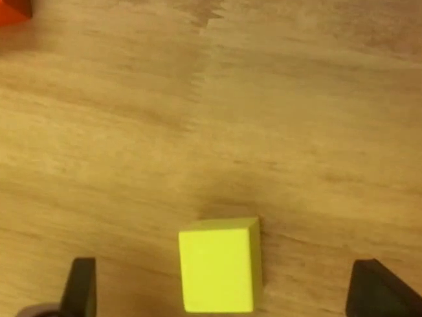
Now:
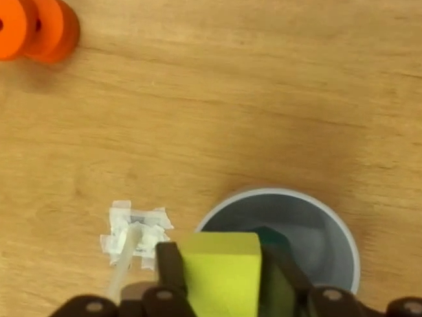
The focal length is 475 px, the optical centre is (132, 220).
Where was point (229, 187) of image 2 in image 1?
out of view
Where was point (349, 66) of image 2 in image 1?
[183, 211]
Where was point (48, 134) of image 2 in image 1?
out of view
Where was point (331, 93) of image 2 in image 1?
[164, 240]
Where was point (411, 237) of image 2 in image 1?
out of view
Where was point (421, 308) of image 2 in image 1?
on the gripper
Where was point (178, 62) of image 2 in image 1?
out of view
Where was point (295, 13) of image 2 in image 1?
[122, 144]
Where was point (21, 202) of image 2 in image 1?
out of view
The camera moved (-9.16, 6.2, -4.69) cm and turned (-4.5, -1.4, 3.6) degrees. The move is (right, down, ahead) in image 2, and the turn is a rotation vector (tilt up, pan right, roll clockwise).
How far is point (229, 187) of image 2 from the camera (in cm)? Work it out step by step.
In image 1: out of view, so can't triangulate
Depth by eye: about 29.3 cm
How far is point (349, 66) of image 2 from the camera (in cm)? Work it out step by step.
In image 1: (183, 211)
Lens distortion: small
Without the rotation = (183, 211) rotated by (4.5, 1.4, -3.6) degrees = (193, 170)
Shift in x = 193 - 349 = -156 px
Pixels from centre = 193 - 132 = 61 px
Depth = (focal length * move right - pixels from centre * move ahead) / shift = (475 * (-9.16) - 61 * (-4.69)) / (-156) = (-4351 - (-286.09)) / (-156) = -4064.91 / (-156) = 26.1 cm
